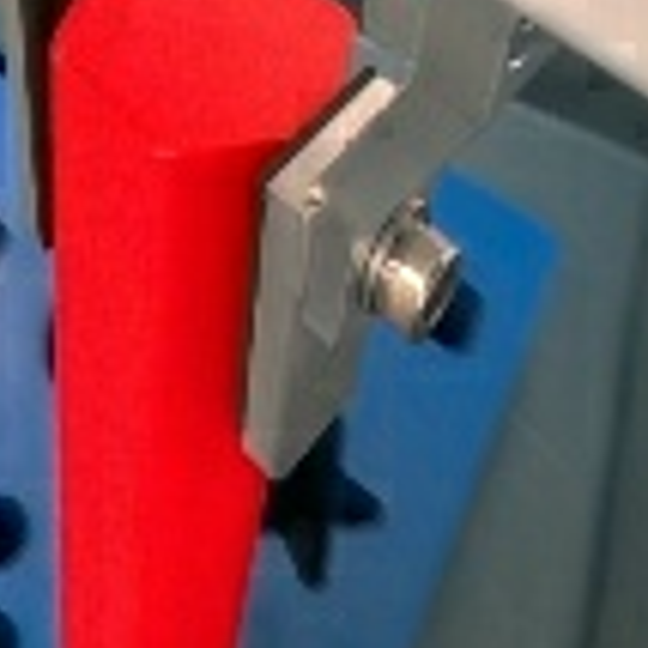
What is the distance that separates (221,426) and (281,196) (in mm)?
37

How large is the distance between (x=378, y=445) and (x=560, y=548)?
0.091 metres

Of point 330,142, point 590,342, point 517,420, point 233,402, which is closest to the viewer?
point 330,142

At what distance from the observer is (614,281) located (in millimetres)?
404

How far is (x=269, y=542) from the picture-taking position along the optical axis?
0.265m

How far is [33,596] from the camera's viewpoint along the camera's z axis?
0.242 m

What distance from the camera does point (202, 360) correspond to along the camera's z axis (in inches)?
5.23

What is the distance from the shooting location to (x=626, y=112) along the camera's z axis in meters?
0.431

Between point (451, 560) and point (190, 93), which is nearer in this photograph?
point (190, 93)

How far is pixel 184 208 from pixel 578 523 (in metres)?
0.260

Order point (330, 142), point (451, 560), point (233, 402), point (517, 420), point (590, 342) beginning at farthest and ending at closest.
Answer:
point (590, 342) → point (517, 420) → point (451, 560) → point (233, 402) → point (330, 142)

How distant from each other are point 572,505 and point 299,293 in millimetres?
256

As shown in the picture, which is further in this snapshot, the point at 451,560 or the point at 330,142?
the point at 451,560

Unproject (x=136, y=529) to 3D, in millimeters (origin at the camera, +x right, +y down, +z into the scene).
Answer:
(-30, 24, 147)

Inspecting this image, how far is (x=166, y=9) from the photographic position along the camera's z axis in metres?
0.130

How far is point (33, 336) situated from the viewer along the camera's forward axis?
280 millimetres

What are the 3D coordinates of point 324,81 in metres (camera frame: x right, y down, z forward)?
(-0.001, -0.023, 0.127)

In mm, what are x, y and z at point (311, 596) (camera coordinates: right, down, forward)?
(-3, 56, 260)

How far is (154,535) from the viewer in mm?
148

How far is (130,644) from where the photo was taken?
0.161 meters

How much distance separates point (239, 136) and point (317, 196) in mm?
13

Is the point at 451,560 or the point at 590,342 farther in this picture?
the point at 590,342
